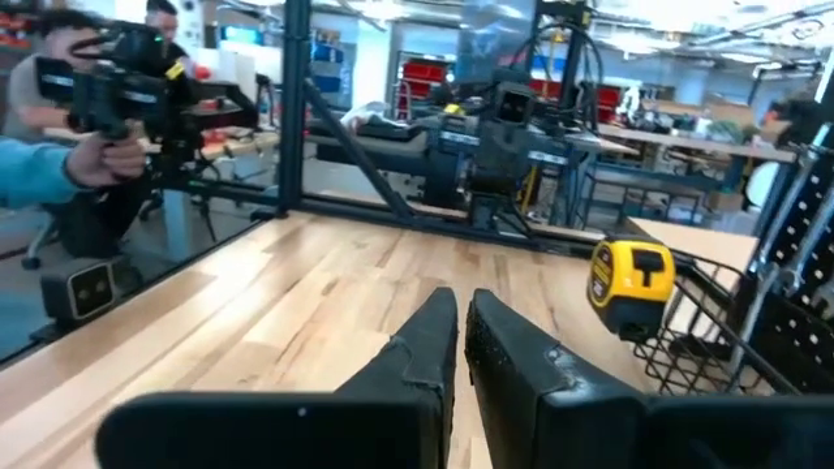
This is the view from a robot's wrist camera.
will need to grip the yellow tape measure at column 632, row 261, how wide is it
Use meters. 0.072 m, roughly.
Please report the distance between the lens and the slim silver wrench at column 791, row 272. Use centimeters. It's 39.0 cm away.
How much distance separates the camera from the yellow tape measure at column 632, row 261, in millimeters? 368 mm from the camera.
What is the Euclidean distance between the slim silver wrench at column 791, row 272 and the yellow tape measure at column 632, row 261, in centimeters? Looks like 16.2 cm.
